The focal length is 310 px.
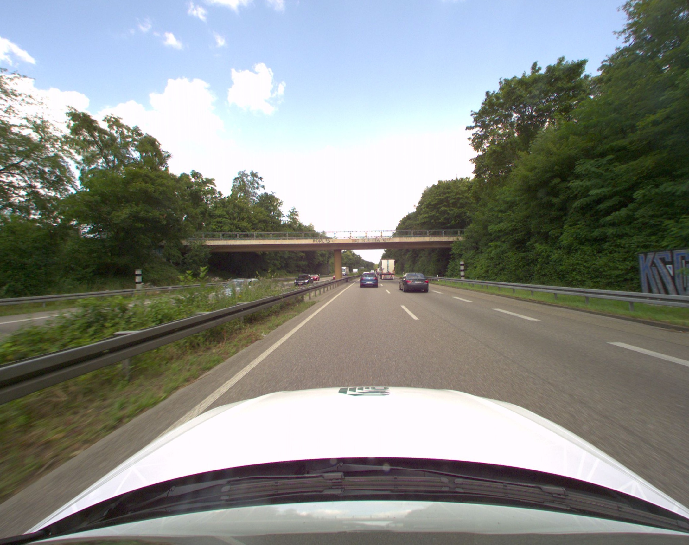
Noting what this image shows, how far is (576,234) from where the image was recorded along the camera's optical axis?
50.9ft

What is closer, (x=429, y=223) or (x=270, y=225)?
(x=429, y=223)

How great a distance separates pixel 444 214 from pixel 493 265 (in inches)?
1036

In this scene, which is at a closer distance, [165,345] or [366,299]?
[165,345]

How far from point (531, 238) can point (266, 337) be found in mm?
20185

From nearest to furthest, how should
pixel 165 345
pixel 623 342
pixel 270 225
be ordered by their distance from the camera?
pixel 165 345 < pixel 623 342 < pixel 270 225

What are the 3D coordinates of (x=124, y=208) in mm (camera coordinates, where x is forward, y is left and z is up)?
(22072, 15197, 4355)

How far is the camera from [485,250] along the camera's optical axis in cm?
2961

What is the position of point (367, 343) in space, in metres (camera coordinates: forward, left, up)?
(6.66, -0.52, -1.51)

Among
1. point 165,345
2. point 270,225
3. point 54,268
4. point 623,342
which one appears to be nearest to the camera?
point 165,345

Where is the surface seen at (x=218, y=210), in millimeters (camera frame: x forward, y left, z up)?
(47596, 18961, 9232)

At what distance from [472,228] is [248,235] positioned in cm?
3311

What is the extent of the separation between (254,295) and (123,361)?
6.74 metres

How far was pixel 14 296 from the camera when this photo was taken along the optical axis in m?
10.6

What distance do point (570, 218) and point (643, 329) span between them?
439 inches

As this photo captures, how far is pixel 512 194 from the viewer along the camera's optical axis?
18.9 metres

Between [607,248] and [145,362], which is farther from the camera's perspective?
[607,248]

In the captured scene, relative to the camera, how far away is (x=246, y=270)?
168ft

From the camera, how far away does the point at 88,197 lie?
21.9 metres

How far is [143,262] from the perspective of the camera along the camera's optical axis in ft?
98.3

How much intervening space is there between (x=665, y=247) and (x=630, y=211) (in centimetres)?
246

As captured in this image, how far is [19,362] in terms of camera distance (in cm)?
280

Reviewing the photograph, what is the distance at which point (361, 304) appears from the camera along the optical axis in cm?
1446
